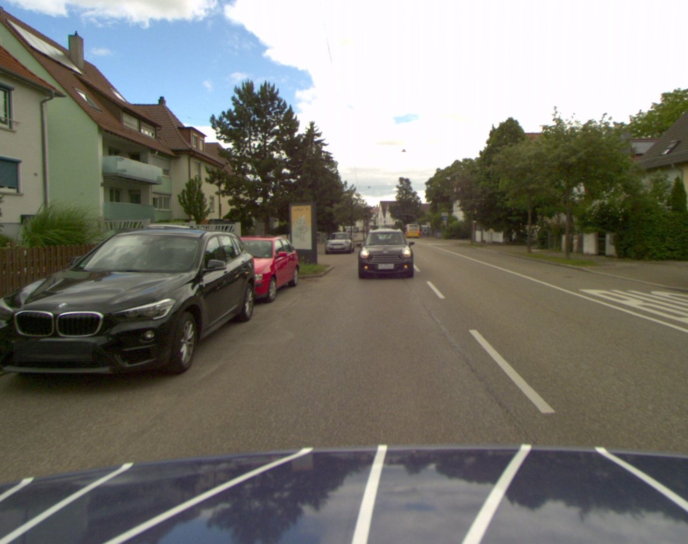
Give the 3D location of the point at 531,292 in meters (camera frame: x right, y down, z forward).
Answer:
(5.07, 0.55, 11.05)

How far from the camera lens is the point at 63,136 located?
25.4m

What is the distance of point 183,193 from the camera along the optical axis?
34.7 m

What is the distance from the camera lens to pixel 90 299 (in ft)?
15.8

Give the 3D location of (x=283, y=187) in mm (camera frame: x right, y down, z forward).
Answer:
(-4343, -6290, 31581)

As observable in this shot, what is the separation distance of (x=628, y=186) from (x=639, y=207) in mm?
1046

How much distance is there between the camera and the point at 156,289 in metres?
5.30

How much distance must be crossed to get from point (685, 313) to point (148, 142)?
32.7m

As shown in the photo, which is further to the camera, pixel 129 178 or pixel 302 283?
pixel 129 178

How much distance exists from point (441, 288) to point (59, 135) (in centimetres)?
2468

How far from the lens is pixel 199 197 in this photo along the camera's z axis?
3495 centimetres

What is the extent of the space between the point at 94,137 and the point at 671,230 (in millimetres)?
30214

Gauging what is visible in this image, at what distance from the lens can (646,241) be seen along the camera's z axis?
1713 centimetres

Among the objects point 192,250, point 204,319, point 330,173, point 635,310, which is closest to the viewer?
point 204,319

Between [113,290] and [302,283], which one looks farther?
[302,283]

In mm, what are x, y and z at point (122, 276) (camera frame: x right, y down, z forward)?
(-3170, 31, 6523)

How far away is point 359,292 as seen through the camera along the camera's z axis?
11.2 meters

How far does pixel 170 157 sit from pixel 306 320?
31606mm

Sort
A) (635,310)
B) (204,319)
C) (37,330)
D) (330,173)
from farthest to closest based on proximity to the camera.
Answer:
(330,173)
(635,310)
(204,319)
(37,330)

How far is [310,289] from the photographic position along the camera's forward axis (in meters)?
12.2

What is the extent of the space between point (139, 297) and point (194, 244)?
146cm

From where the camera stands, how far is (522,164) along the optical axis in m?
21.4

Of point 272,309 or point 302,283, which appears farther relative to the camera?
point 302,283
